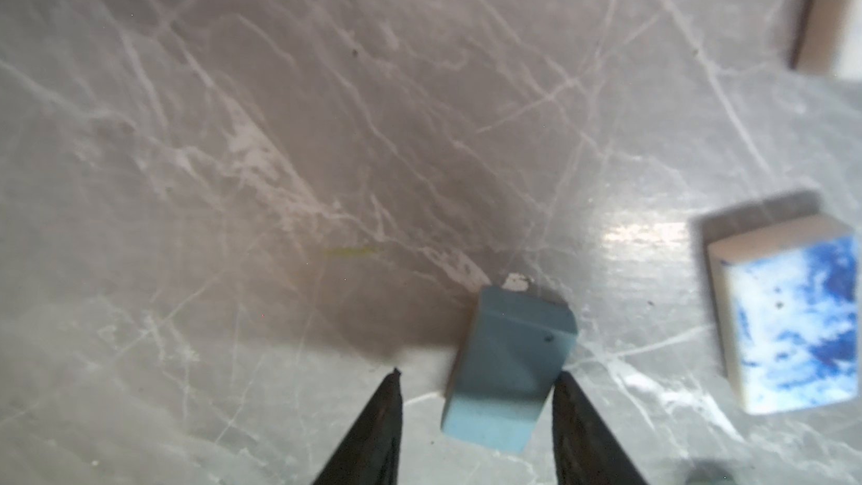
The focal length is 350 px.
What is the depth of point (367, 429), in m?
0.073
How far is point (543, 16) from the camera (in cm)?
6.7
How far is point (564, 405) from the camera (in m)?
0.083
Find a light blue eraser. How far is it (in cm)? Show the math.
Pixel: (523, 330)
Opposite edges: (459, 355), (551, 386)
Span in the image = √((551 - 459)² + (386 - 355)²) = 97 px
Physical span ≈ 2.5 cm
Depth = focal length · physical span / span in the image = 350 · 2.5 / 97 = 9.0 cm
